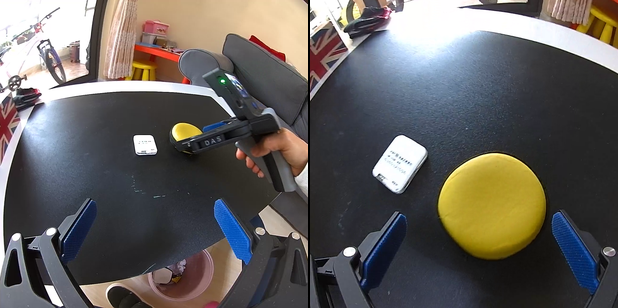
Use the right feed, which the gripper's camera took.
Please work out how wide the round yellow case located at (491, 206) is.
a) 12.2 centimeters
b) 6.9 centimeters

b

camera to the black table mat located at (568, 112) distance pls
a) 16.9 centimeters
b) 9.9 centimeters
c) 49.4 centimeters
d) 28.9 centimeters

a

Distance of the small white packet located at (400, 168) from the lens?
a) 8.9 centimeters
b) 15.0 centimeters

b

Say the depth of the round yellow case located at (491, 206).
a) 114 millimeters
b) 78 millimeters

a

